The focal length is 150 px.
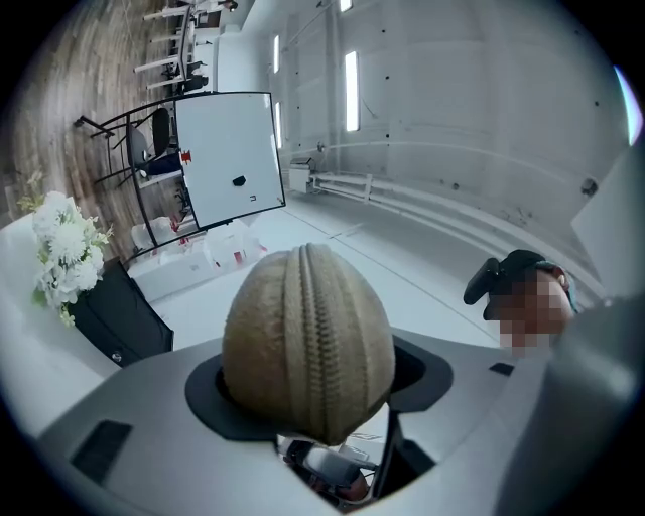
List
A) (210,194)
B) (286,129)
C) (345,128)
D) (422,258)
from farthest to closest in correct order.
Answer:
(286,129)
(345,128)
(422,258)
(210,194)

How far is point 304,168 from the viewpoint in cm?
312.5

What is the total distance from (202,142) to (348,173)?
252.1cm

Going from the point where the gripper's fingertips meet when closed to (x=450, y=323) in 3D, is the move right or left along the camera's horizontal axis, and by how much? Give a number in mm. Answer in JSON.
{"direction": "right", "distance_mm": 882}

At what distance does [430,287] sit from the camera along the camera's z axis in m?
1.100

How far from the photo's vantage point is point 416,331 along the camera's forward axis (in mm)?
800

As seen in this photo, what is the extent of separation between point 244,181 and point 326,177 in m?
1.603

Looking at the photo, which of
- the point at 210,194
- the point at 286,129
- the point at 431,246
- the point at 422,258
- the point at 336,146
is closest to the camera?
the point at 210,194

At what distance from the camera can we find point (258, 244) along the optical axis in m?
1.422

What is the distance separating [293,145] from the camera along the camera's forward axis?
4.013 m

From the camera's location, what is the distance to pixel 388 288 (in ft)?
3.690

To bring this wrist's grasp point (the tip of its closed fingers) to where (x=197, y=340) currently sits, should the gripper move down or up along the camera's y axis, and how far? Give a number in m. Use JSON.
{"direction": "down", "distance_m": 0.493}

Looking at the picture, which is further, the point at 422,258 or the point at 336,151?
the point at 336,151

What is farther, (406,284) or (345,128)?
(345,128)

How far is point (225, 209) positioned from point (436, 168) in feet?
9.207

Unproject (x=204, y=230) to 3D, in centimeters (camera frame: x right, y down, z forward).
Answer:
(-108.2, -22.0, 119.5)

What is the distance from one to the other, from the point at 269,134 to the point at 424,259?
2.028 metres

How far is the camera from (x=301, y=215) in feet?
8.408

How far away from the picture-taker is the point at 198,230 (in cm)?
116.1

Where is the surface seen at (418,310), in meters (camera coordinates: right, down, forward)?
(0.680, 0.398, 0.925)

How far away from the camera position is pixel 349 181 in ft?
6.870

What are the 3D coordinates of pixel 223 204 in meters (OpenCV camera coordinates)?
(-0.901, -0.460, 1.222)

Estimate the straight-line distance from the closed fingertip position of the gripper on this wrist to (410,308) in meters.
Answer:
1.093

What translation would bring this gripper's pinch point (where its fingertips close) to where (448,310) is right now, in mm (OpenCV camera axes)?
(930, 366, 782)

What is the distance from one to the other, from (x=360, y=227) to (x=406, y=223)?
2.857 feet

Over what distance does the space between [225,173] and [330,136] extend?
282.2 centimetres

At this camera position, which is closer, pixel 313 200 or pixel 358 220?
pixel 358 220
